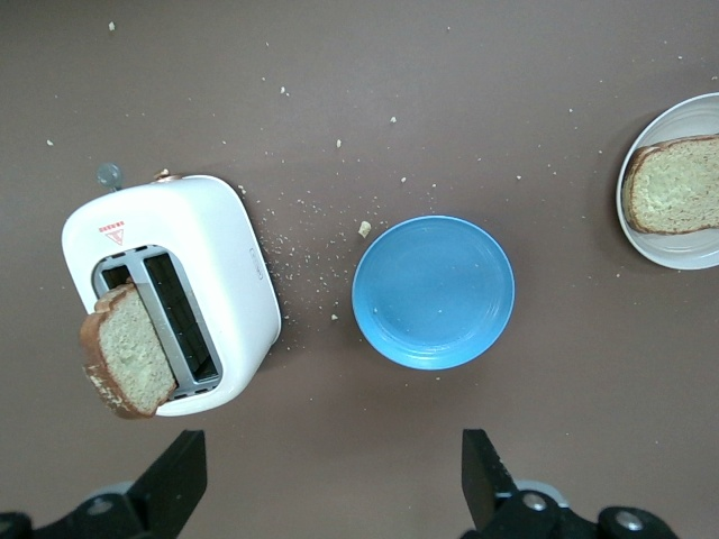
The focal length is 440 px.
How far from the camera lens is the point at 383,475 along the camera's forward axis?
627 mm

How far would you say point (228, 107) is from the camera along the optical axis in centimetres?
50.0

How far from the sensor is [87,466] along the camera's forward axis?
63.3 cm

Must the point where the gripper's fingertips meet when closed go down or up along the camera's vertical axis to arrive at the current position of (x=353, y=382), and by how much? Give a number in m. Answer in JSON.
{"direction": "down", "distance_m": 0.084}

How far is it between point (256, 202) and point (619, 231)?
0.445 meters

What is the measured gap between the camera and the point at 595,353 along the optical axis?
572mm

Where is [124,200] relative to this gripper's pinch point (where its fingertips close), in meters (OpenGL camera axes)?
(-0.195, 0.126, -0.208)

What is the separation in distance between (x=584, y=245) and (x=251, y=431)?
0.509m

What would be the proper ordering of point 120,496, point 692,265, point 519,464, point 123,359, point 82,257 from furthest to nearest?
point 519,464, point 692,265, point 82,257, point 123,359, point 120,496

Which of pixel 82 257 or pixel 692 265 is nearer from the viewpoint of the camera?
pixel 82 257

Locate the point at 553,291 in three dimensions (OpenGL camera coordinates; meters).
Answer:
(0.242, -0.022, -0.552)

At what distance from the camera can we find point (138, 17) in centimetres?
47.8

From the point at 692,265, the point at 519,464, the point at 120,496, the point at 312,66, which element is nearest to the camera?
the point at 120,496

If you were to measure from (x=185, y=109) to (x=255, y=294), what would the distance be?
23.2cm

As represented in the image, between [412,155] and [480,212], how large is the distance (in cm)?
10.7

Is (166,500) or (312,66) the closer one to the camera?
(166,500)

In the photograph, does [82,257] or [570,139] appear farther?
[570,139]

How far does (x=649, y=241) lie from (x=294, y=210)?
43.3 cm

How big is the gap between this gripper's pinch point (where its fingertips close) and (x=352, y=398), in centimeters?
44.4

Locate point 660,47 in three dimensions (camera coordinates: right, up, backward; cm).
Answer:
(32.8, 25.0, -47.7)

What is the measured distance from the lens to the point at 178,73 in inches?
19.36

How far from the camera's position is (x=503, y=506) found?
104 mm

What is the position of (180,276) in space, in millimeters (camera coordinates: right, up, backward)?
(-163, -2, -387)

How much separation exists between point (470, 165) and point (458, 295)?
15.9 cm

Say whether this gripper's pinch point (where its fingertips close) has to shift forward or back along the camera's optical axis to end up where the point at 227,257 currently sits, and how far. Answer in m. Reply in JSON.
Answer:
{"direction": "forward", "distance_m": 0.264}

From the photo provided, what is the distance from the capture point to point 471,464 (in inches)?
5.33

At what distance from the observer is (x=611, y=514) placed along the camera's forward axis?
0.318 feet
